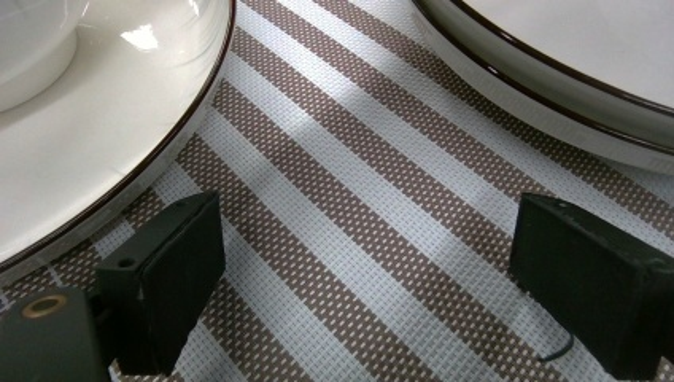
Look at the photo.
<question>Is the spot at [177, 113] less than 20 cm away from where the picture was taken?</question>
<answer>yes</answer>
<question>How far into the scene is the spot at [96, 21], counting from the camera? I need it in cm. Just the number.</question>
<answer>13.3</answer>
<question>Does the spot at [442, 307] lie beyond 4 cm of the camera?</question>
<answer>yes</answer>
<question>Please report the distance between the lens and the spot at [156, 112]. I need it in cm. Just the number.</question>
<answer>11.3</answer>
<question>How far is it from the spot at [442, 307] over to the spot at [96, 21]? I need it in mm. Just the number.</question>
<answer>162</answer>
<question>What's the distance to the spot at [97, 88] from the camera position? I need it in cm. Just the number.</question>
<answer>11.9</answer>
